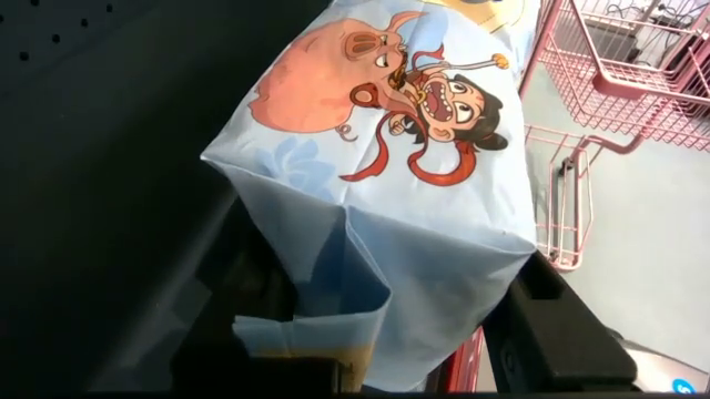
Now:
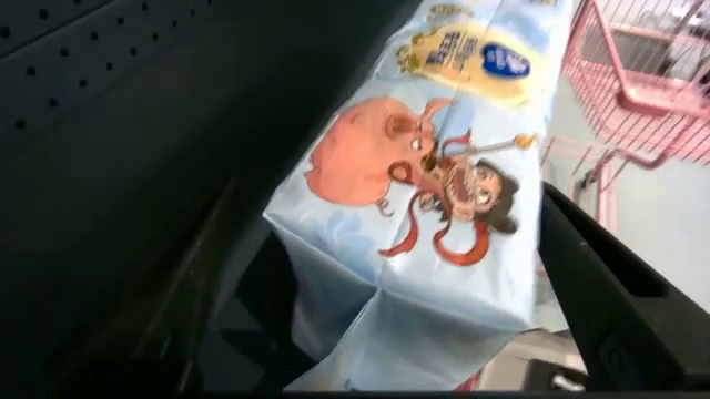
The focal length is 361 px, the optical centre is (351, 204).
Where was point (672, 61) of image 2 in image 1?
[639, 51]
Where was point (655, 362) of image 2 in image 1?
on the gripper
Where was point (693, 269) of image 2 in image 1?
[667, 251]
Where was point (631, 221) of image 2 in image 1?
[608, 206]
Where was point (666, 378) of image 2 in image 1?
on the gripper
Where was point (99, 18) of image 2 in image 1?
out of view
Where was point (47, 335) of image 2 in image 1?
out of view
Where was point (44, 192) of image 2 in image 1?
out of view
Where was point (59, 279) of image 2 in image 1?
out of view
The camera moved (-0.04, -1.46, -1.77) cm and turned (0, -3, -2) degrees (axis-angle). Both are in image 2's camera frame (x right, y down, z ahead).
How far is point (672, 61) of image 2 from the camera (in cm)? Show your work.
In image 1: (639, 51)
Lens distortion: small
Without the rotation = (639, 51) rotated by (0, 3, 2) degrees = (677, 55)
Shift in y = 55 - 61 = -6 px, too small to triangulate
Depth by eye: about 117.3 cm
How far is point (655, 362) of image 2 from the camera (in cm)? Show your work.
In image 1: it moves with the camera, so can't triangulate
Depth by eye: about 6.7 cm
